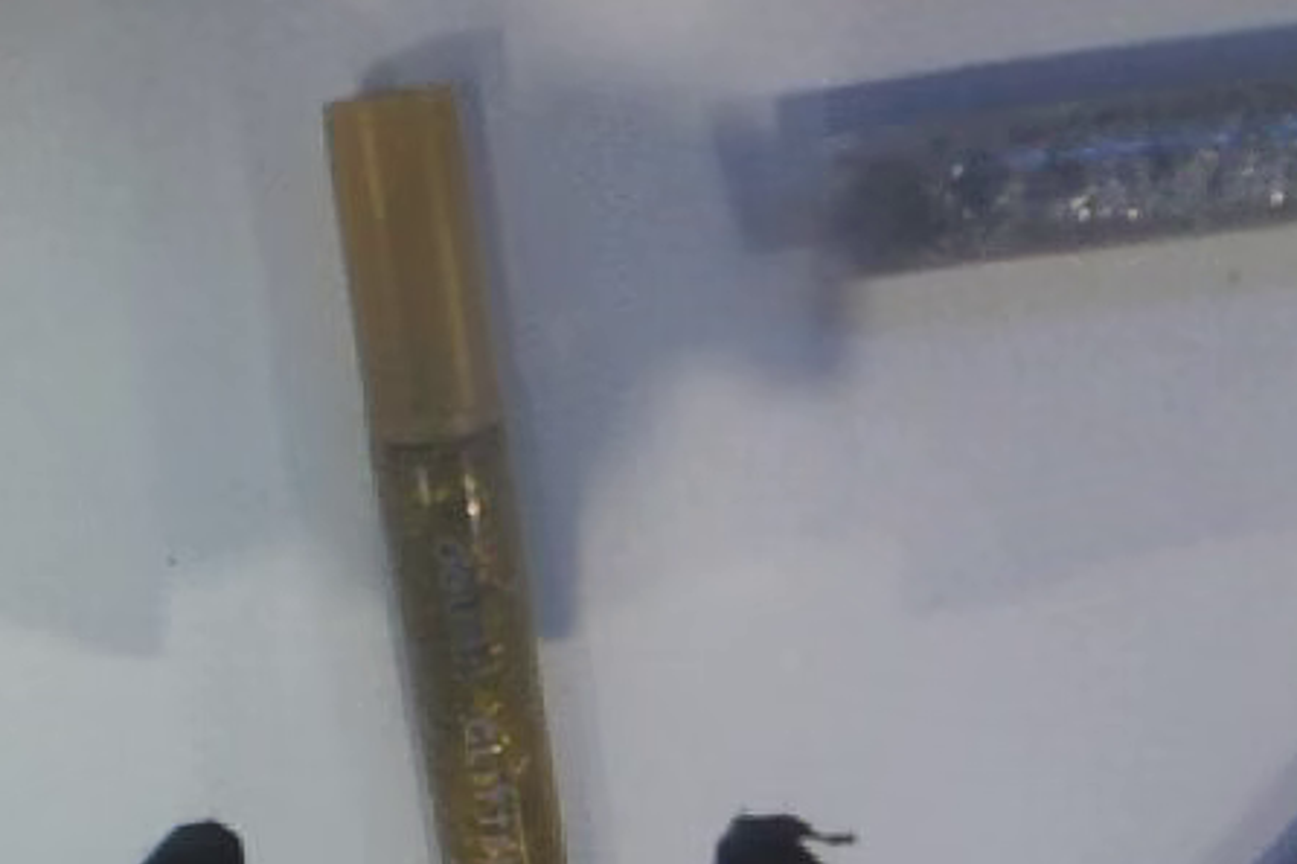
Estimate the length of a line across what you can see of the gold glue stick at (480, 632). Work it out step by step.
True size: about 1.4 cm
Opposite edges: (404, 644), (531, 625)
Size in pixels = sqrt((531 - 404)^2 + (644 - 625)^2) = 128 px
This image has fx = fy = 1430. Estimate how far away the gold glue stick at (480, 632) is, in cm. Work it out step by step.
Depth = focal length * true size / size in pixels = 1430 * 1.4 / 128 = 15.6 cm
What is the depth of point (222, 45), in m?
0.138
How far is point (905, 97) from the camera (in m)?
0.142
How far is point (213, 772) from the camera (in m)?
0.166
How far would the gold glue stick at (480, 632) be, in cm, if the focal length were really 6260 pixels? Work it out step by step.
Depth = focal length * true size / size in pixels = 6260 * 1.4 / 128 = 68.5 cm
